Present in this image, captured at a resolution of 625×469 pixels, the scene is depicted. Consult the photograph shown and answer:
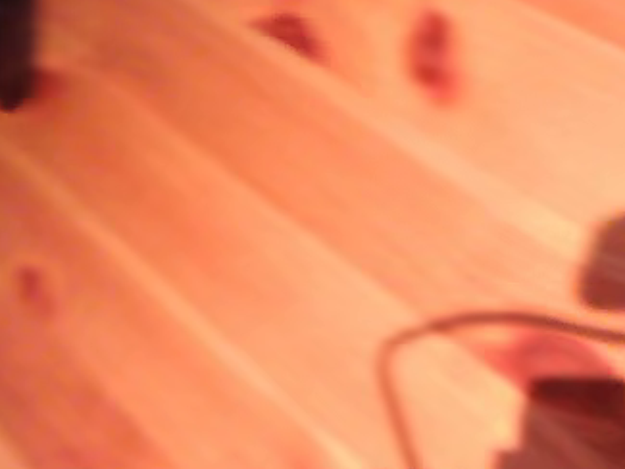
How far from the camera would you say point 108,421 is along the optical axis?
321mm

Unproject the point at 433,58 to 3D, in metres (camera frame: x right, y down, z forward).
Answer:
(0.038, -0.055, 0.276)

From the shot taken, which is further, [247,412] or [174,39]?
[174,39]

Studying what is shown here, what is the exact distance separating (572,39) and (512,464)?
12.2cm

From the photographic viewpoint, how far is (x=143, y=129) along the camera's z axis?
0.341 meters

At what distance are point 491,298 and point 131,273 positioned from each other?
0.144m

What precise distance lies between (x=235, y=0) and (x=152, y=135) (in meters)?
0.058

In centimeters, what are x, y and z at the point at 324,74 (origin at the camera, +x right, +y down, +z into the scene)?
(0.4, -5.3, 29.9)

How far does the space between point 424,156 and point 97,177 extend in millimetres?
142

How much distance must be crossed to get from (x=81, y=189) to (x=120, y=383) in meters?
0.081

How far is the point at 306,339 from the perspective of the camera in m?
0.281

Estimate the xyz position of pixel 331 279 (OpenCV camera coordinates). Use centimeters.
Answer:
(0.6, 1.5, 28.0)

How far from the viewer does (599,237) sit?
0.769 ft

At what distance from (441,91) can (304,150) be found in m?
0.051

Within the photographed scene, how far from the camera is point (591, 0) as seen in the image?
251 mm

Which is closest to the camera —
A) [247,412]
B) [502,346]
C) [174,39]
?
[502,346]

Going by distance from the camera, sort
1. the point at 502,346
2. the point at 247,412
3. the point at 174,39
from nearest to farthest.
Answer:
the point at 502,346 → the point at 247,412 → the point at 174,39

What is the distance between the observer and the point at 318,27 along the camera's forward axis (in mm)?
305

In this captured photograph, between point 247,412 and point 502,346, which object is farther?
point 247,412

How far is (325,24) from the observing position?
30.3 cm

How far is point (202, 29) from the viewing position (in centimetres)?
33.5

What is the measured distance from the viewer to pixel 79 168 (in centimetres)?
35.7
